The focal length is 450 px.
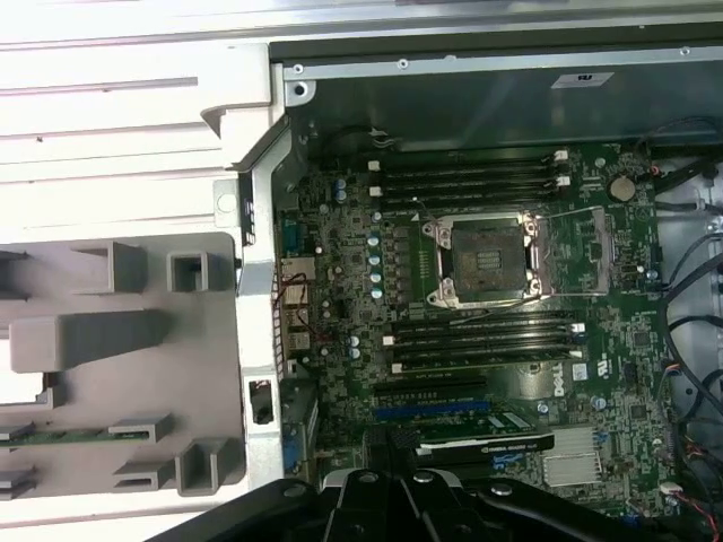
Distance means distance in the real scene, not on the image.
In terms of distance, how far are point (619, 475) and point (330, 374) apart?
0.811ft

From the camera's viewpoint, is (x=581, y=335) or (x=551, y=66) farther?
(x=581, y=335)

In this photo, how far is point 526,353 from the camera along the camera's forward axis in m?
0.356

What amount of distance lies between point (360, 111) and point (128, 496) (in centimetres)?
35.2

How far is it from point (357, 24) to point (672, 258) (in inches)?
13.22

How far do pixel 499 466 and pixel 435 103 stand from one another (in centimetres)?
27.4

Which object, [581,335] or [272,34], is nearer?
[581,335]

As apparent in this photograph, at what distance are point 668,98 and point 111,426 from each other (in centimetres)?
47.0

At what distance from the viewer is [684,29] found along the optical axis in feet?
0.706

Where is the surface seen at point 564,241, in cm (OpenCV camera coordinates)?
(16.7, -3.0, 36.3)

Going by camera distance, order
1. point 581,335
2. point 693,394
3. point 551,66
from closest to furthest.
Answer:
1. point 551,66
2. point 581,335
3. point 693,394

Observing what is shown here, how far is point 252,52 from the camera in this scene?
20.9cm

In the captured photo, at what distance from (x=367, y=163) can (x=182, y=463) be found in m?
0.268

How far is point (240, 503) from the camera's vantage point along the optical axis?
0.322 ft

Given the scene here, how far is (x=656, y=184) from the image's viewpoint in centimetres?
37.4

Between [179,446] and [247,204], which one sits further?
[179,446]

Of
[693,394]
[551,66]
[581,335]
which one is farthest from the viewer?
[693,394]

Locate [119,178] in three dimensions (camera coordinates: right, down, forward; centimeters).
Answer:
(-20.4, -8.4, 37.6)

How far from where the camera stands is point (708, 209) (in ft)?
1.234

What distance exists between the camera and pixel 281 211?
1.121 feet

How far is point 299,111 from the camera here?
0.720 feet

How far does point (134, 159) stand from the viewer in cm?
37.7

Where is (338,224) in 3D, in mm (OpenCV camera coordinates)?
(-17, -43, 360)
